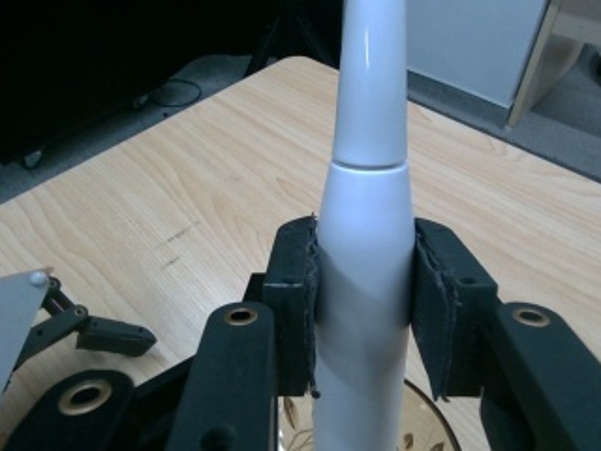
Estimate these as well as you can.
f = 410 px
[request] Tell me the distance from the viewpoint to the white electric toothbrush at (370, 113).
[reply] Roughly 79 millimeters.
[request] Answer this for the image: the surface at (186, 233) closer to the camera than the surface at (575, 363)?
[reply] no
[request] please estimate depth for the surface at (496, 431)
[reply] Maybe 66 millimeters.
[request] Distance of the surface at (145, 61) from the lens?
[reply] That's 1444 millimeters.
